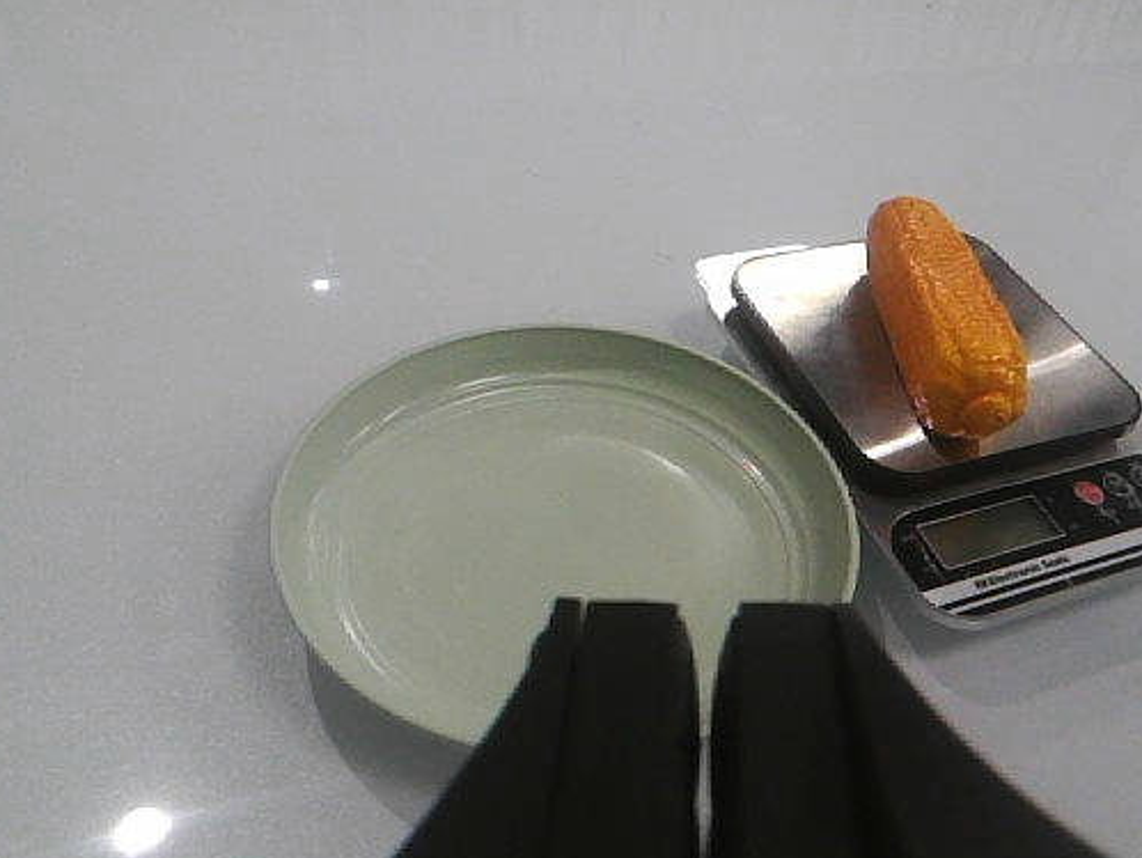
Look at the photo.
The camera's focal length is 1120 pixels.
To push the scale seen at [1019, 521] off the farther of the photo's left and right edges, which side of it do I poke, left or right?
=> right
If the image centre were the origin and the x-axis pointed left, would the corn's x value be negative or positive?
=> negative
